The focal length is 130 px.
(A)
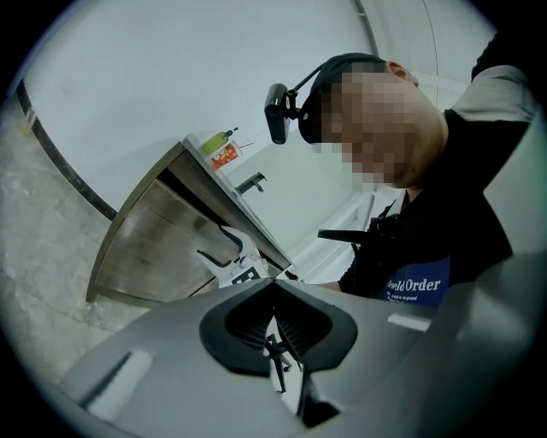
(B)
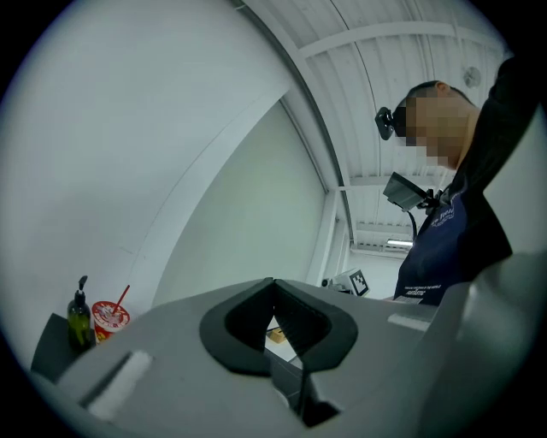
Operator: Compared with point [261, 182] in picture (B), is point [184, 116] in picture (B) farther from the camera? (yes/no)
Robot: No
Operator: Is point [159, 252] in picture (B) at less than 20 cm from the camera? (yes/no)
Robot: No
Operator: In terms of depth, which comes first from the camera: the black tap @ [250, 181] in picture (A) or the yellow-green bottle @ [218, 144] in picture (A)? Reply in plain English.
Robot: The yellow-green bottle is closer.
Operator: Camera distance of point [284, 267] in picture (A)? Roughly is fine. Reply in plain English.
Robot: That's 70 cm.
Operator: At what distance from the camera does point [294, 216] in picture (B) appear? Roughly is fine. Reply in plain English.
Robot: About 121 cm.
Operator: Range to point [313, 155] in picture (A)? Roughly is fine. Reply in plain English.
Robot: Estimated at 114 cm.
